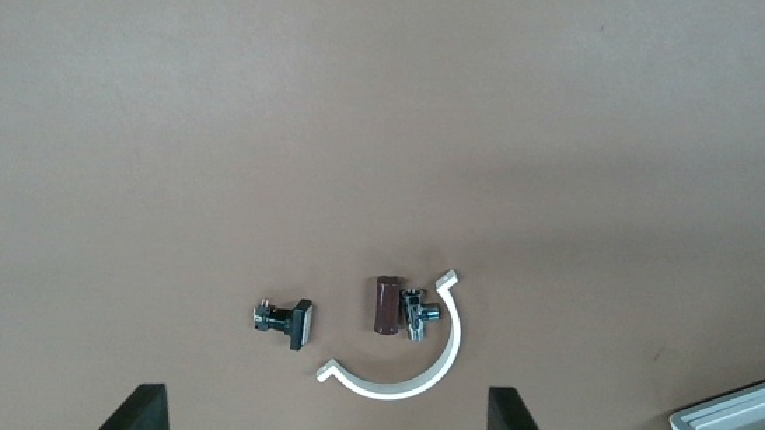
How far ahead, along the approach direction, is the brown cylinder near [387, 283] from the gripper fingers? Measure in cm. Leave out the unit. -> 43.1
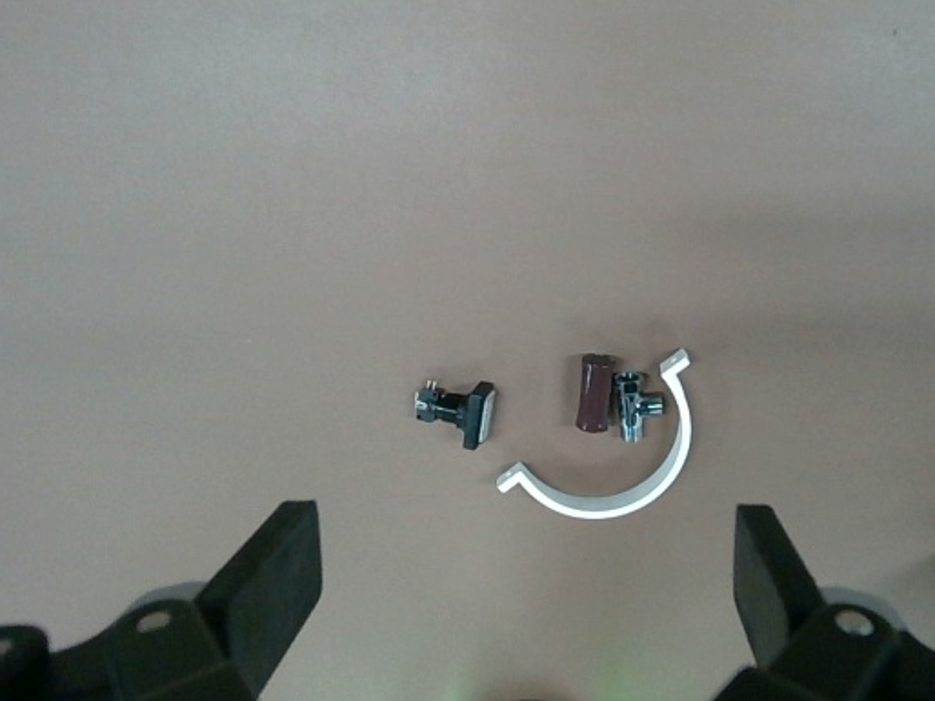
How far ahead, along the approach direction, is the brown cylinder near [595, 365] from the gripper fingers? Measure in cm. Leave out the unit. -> 41.4
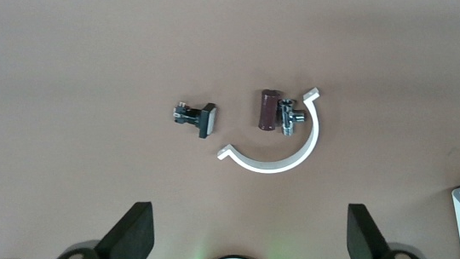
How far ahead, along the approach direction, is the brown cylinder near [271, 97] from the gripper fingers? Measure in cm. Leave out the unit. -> 34.9
